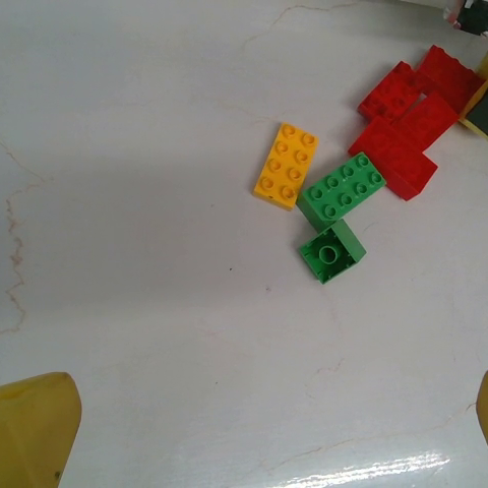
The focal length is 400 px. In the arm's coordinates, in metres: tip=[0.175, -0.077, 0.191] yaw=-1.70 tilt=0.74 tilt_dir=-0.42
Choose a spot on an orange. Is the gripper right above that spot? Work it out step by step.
Orange: at (286, 165)
Spot straight below the gripper: (210, 364)
Error right in the picture ~ 0.051 m
Error up in the picture ~ 0.143 m
Picture right, in the arm's axes = (cos(yaw), sin(yaw)) = (cos(-1.70), sin(-1.70)) = (-0.129, -0.992)
Picture up, in the arm's axes = (-sin(yaw), cos(yaw)) = (0.992, -0.129)
Move = error right * picture right + error up * picture up = 0.051 * (-0.129, -0.992) + 0.143 * (0.992, -0.129) = (0.135, -0.069) m
Goal = tip + move = (0.175, -0.077) + (0.135, -0.069) = (0.310, -0.146) m
Distance to move = sqrt(0.135**2 + (-0.069)**2) = 0.152 m
Lined up (within 0.02 m)? 0.152 >= 0.02, so no
